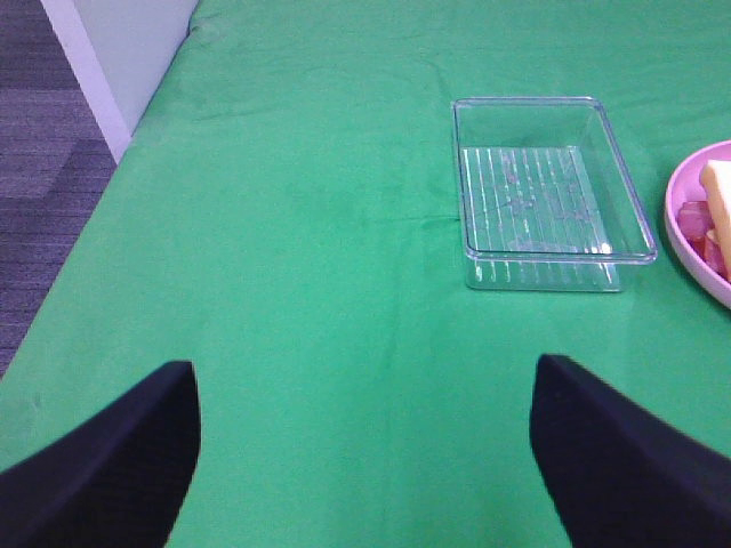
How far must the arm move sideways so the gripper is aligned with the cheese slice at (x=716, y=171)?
28.4 cm right.
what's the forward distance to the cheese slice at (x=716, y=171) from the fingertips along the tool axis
33.6 cm.
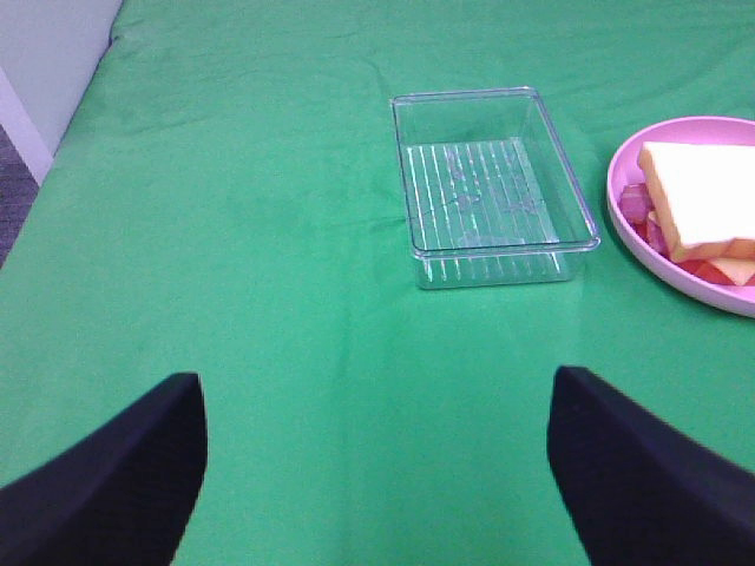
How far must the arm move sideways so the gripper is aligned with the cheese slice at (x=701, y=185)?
25.3 cm right.
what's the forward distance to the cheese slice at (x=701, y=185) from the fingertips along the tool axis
33.2 cm.
